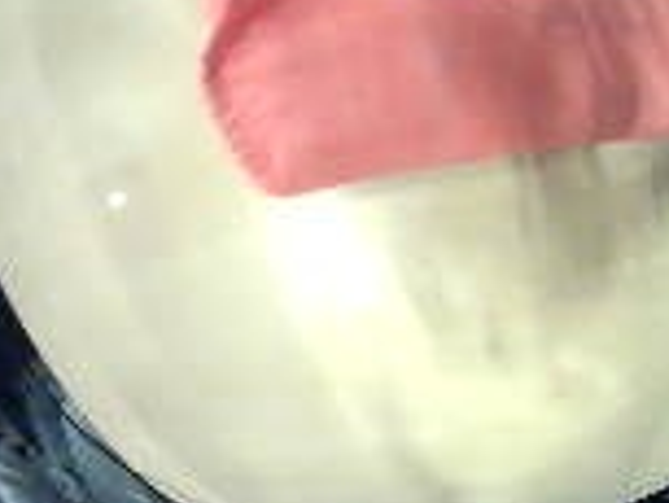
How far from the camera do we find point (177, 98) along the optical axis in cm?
12.3

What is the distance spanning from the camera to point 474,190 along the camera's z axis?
0.112 m

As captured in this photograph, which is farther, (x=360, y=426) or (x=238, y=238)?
(x=360, y=426)

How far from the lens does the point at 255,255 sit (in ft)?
0.467

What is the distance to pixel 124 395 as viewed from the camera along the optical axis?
0.220 meters

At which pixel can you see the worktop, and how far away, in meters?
(435, 321), 0.136 meters

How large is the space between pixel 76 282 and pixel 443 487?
0.909ft

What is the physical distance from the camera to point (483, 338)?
134 mm

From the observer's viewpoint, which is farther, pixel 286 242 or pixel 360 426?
pixel 360 426

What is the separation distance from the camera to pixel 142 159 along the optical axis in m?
0.137

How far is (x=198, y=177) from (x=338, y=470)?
0.196 meters

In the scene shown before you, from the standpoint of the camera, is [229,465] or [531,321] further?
[229,465]

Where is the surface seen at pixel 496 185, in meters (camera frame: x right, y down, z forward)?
(0.059, -0.024, 0.110)

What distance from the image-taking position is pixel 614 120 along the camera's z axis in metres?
0.082

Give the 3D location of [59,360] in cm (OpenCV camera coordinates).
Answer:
(-24.8, 9.9, 23.3)

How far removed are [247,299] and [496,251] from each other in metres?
0.112

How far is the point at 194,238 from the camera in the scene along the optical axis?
0.147 m

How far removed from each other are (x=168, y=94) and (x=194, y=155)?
1.17 inches
